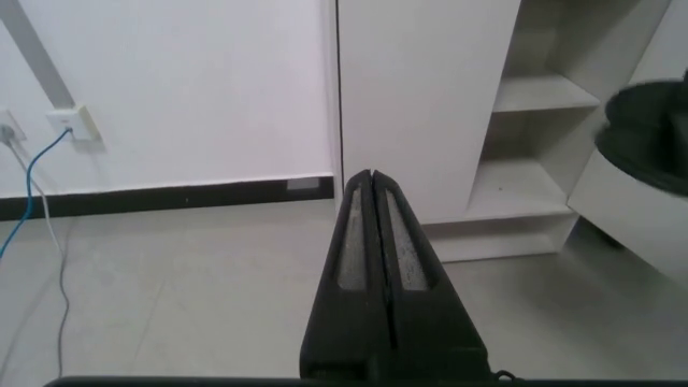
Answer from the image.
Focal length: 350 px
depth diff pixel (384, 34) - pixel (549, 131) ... -25.5 centimetres
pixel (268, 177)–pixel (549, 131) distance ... 55.3 centimetres
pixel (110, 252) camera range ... 68.7 centimetres
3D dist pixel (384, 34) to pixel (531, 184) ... 42.9 centimetres
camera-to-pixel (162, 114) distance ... 64.5 centimetres
